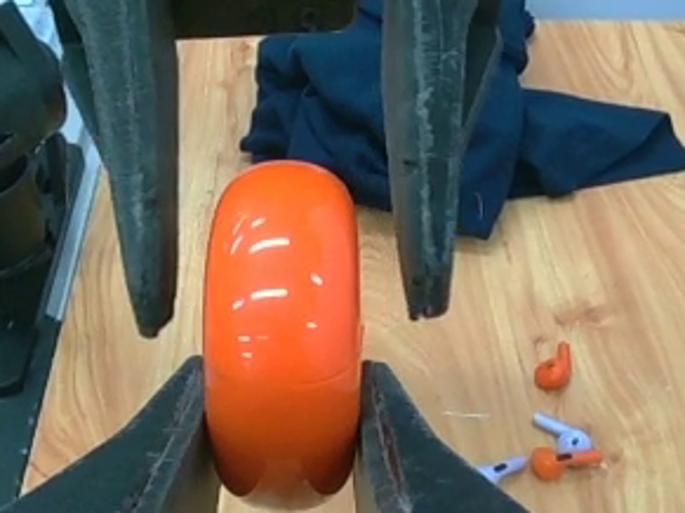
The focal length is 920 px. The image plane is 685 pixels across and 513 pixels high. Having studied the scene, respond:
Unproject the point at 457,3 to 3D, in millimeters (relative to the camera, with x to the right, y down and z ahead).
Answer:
(16, -36, 132)

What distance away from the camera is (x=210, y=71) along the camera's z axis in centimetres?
67.6

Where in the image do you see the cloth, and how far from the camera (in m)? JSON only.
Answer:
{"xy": [573, 140], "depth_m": 0.581}

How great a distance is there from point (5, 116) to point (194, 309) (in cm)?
14.5

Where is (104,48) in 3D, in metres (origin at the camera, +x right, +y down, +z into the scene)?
(-0.033, -0.029, 0.128)

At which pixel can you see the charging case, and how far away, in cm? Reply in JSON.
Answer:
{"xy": [283, 328], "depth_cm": 11.1}

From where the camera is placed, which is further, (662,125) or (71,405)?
(662,125)

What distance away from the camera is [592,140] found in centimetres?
58.6

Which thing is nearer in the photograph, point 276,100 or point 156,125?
point 156,125

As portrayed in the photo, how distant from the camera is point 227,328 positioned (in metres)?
0.113

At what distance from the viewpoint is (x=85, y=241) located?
1.776 feet

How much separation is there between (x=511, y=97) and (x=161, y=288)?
18.64 inches

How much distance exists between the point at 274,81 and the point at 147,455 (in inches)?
21.41

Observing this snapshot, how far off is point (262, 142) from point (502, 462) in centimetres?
26.7

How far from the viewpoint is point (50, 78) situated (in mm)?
443

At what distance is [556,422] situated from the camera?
44.6 cm

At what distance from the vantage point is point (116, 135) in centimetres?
12.9

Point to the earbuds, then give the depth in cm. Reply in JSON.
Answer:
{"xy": [552, 370], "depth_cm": 46.7}

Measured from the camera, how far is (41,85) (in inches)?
17.22

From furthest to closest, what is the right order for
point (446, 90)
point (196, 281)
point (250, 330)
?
point (196, 281)
point (446, 90)
point (250, 330)
